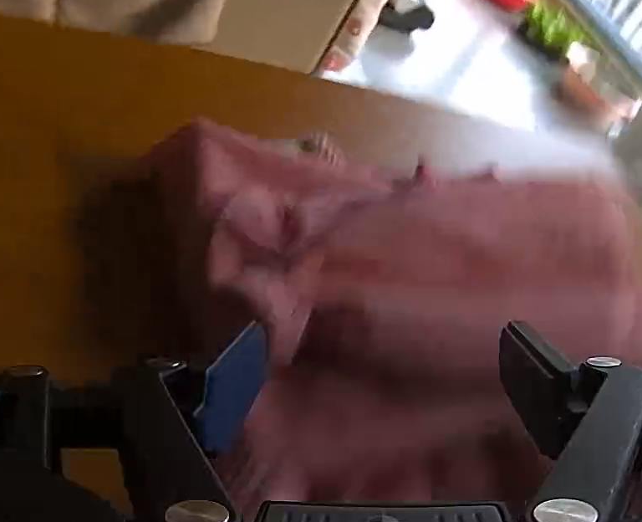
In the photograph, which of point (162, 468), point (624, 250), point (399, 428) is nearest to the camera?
point (162, 468)

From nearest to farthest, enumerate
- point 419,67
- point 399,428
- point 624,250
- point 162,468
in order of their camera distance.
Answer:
point 162,468
point 399,428
point 624,250
point 419,67

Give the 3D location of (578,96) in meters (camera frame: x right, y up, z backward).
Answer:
(0.951, 0.595, -2.121)

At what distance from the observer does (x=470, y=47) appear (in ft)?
6.716

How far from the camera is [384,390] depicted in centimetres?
22.7

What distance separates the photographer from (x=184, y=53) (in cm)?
33.8

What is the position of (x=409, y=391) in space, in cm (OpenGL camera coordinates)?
(3.2, -4.9, -22.9)

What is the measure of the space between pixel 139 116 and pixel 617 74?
2432mm

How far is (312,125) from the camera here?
35.3 centimetres

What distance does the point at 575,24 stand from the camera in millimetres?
2427

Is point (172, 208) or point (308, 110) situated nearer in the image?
point (172, 208)

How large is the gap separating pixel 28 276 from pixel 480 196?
0.199m

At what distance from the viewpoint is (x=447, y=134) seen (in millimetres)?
418

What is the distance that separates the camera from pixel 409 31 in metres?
1.849

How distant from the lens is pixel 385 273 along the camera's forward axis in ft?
0.776

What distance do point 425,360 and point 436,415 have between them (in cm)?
2.2

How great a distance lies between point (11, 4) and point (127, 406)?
2.393 ft

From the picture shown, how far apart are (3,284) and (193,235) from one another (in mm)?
74

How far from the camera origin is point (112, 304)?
224 millimetres

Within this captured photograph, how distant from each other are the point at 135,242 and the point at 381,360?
0.352ft

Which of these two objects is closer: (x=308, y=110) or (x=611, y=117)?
(x=308, y=110)

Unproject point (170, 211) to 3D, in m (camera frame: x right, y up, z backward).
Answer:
(-0.059, 0.018, -0.240)

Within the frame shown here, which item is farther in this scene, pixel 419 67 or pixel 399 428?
pixel 419 67
